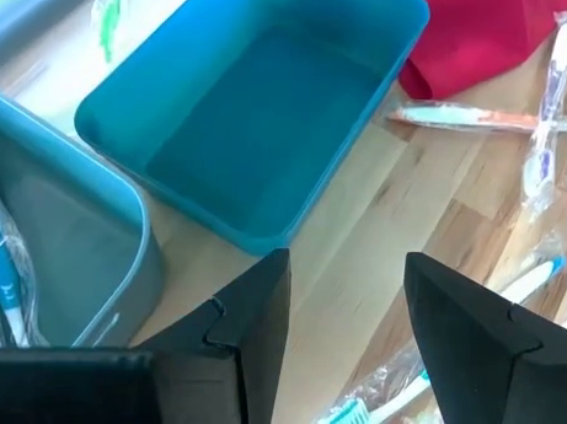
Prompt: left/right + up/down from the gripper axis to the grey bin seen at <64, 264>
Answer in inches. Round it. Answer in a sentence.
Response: The sideways and vertical offset from the gripper's axis to the grey bin seen at <64, 264> is 6 in left and 2 in down.

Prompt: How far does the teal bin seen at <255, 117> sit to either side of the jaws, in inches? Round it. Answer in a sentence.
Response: To be in line with the teal bin seen at <255, 117>, the fingertips should slide 2 in left.

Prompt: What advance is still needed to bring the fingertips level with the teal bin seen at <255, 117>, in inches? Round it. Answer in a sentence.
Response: Ignoring sideways offset, the teal bin seen at <255, 117> is ahead of the fingertips along the tool axis by 7 in.

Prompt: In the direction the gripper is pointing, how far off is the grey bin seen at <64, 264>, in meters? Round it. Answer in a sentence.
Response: Only counting the approach direction, the grey bin seen at <64, 264> is forward of the fingertip plane by 0.11 m.

